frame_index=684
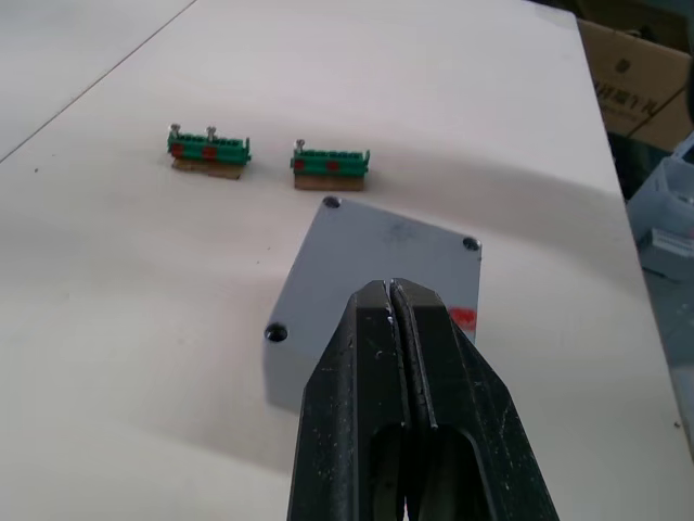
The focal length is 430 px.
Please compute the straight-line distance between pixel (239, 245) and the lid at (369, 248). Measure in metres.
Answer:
0.088 m.
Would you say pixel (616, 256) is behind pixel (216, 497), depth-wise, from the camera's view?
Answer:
Yes.
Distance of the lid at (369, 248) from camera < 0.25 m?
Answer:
Yes.
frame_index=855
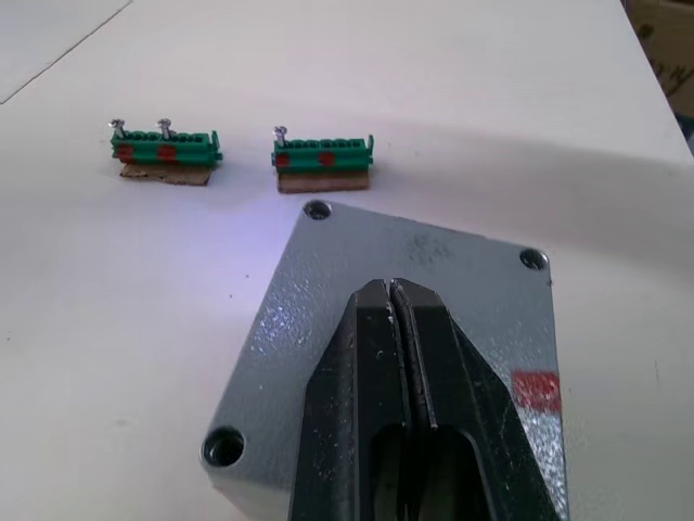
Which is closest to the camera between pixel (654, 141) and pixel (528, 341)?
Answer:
Pixel (528, 341).
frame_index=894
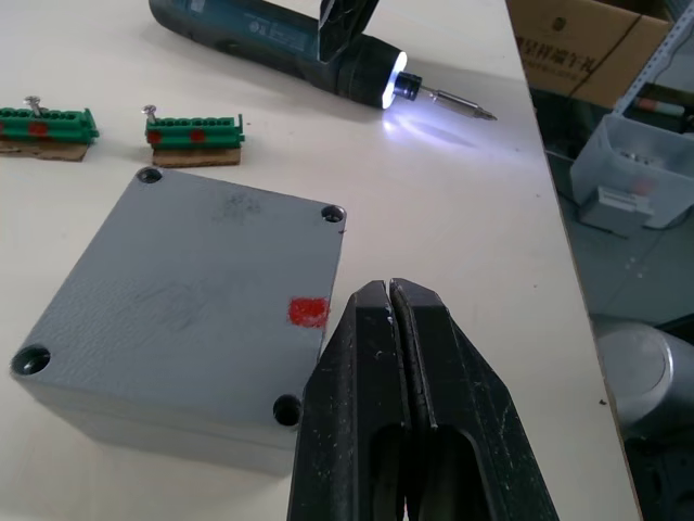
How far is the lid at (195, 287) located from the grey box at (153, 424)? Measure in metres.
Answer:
0.037 m.
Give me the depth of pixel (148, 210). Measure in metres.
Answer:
0.130 m.
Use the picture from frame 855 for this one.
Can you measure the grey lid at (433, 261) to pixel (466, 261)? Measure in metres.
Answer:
0.010 m.
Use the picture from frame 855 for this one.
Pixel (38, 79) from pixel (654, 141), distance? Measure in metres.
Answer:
0.363 m.
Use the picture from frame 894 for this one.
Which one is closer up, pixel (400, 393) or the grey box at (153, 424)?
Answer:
Pixel (400, 393).
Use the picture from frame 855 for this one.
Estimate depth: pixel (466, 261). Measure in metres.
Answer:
0.115 m.
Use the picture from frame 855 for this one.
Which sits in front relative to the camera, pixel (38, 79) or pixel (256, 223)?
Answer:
Pixel (256, 223).
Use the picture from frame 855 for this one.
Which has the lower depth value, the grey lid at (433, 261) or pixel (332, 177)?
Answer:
The grey lid at (433, 261).
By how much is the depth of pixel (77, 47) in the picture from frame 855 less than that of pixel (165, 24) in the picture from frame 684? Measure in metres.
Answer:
0.093 m.
